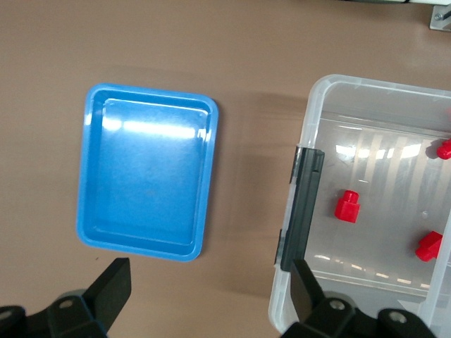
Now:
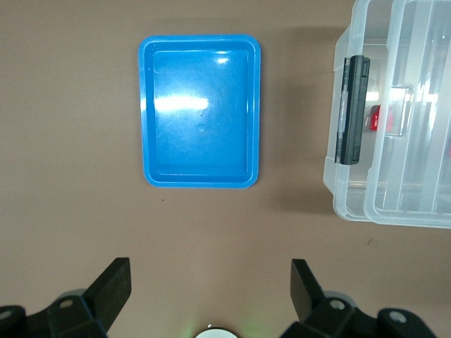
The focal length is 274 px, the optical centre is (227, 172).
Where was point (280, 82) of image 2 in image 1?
[238, 149]
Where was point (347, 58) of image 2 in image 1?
[299, 147]
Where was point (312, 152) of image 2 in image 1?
[267, 230]
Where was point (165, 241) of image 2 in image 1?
hidden
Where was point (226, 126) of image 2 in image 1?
[174, 188]
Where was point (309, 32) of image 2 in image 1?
[276, 100]
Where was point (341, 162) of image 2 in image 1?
[280, 265]
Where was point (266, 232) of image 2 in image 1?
[206, 311]
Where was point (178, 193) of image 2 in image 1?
[113, 254]
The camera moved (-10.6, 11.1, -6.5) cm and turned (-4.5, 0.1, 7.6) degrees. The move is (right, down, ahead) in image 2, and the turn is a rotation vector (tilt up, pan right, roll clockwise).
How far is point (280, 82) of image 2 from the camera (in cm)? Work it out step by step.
Match in image 1: (238, 149)
Lens distortion: small
With the camera's turn undone = (238, 149) rotated by (4.5, -0.1, -7.6) degrees = (233, 126)
Shift in x = 233 - 280 = -47 px
Pixels from centre = 233 - 227 = 6 px
Depth = (focal length * move right - pixels from centre * move ahead) / shift = (274 * (-10.6) - 6 * (-6.5)) / (-47) = (-2904.4 - (-39)) / (-47) = -2865.4 / (-47) = 61.0 cm
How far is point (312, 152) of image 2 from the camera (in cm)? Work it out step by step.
Match in image 1: (267, 230)
Lens distortion: small
With the camera's turn undone = (267, 230) rotated by (4.5, -0.1, -7.6) degrees = (272, 202)
Shift in y = 202 - 152 = 50 px
Pixels from centre = 202 - 172 = 30 px
Depth = (focal length * move down - pixels from centre * move ahead) / shift = (274 * 11.1 - 30 * (-6.5)) / 50 = (3041.4 - (-195)) / 50 = 3236.4 / 50 = 64.7 cm
